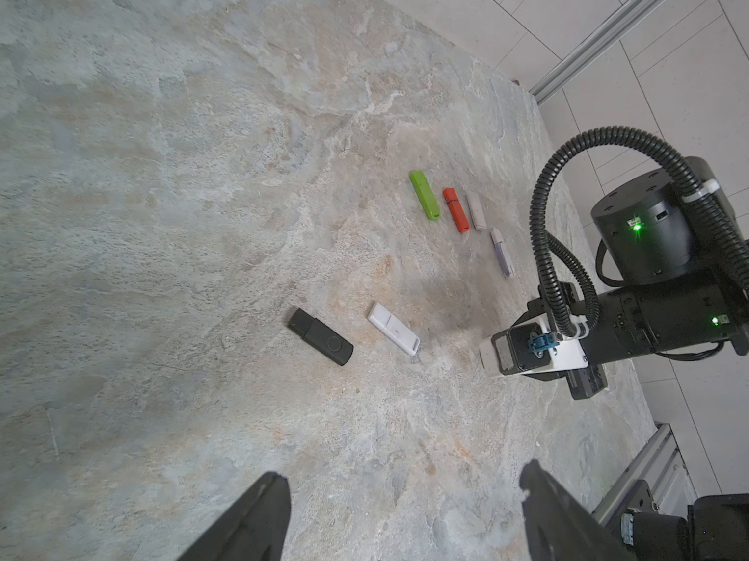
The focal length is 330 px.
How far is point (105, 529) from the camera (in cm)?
15.6
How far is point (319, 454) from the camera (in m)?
0.228
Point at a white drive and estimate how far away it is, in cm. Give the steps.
Position in the image: (380, 318)
Edge pixels: (372, 310), (417, 349)
Span in pixels = sqrt((417 - 372)^2 + (349 - 310)^2) = 60 px
Real span: about 5.5 cm
Distance = focal length * real span / span in pixels = 330 * 5.5 / 60 = 30.2 cm
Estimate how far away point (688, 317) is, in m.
0.241
